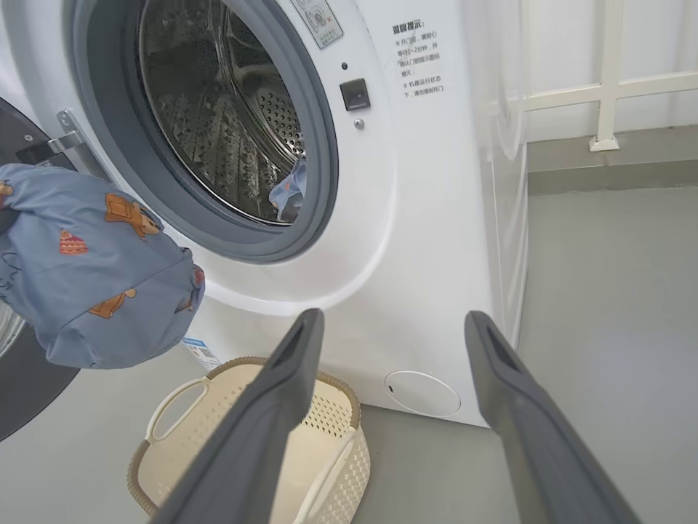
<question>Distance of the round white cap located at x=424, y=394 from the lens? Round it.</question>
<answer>roughly 0.50 m</answer>
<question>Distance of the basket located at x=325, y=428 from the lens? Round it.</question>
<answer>roughly 0.60 m</answer>
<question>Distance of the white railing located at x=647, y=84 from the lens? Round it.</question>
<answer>roughly 0.80 m</answer>
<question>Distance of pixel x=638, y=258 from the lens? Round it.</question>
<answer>roughly 0.66 m</answer>
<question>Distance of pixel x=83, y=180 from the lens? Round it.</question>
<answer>roughly 0.30 m</answer>
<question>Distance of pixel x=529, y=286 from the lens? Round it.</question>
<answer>roughly 0.71 m</answer>
